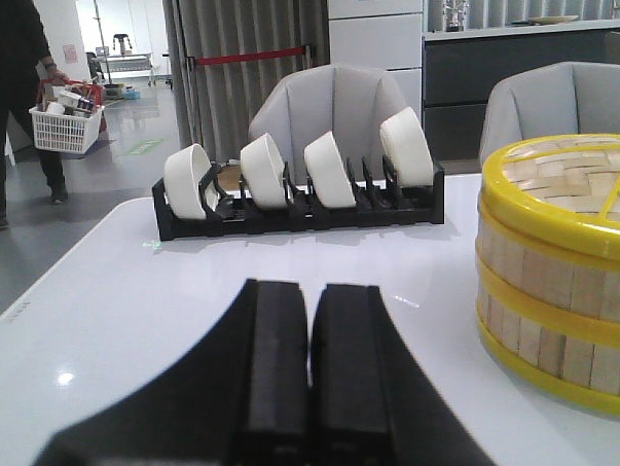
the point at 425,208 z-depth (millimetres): 700
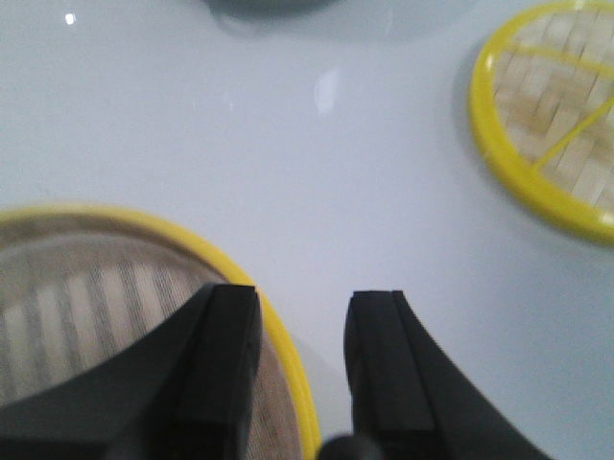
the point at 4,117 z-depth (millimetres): 398
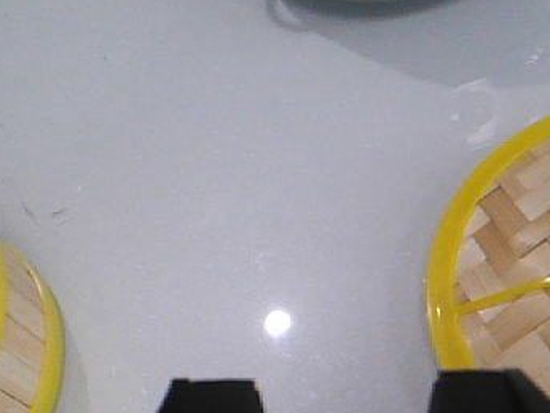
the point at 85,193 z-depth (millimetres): 504
